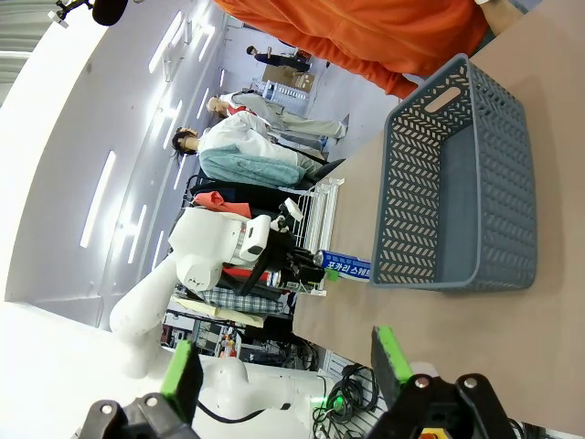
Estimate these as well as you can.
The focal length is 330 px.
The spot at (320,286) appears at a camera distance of 1.00 metres.
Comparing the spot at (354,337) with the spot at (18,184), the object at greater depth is the spot at (18,184).
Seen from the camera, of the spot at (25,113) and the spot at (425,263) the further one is the spot at (25,113).
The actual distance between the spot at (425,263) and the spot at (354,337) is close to 0.29 metres.
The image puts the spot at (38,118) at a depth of 1.73 metres.
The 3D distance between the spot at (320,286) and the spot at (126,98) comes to 3.10 metres.
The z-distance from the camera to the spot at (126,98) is 2.99 metres.
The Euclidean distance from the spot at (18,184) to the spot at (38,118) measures 0.48 metres.
